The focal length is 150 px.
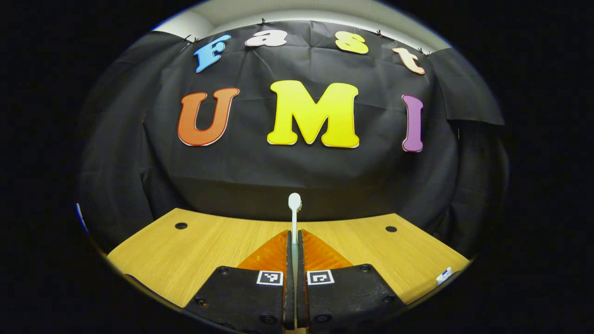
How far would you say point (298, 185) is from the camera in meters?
0.52

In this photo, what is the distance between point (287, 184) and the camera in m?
0.52

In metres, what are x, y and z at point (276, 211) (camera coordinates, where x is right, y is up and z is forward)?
(-0.070, -0.173, 0.530)

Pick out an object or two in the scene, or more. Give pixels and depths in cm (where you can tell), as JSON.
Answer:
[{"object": "pale strip", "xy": [297, 11]}, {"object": "creased black cloth wall", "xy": [260, 171], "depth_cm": 51.3}]

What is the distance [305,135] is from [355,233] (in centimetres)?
43.9

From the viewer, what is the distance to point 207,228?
1.362 ft

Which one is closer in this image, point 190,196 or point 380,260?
point 380,260

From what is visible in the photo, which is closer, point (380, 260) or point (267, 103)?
point (380, 260)

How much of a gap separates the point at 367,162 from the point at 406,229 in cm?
36.2

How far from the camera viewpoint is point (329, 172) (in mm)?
521

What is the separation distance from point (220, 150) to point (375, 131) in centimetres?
60.6

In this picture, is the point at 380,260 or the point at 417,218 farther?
the point at 417,218

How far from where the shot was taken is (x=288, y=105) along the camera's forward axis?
50.3cm

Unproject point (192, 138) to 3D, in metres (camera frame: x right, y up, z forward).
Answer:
(-0.425, 0.153, 0.490)

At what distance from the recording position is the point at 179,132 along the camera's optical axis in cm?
48.2

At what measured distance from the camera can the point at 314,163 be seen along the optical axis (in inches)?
20.41

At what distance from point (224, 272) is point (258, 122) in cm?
53.1

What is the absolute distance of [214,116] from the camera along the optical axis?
496 millimetres
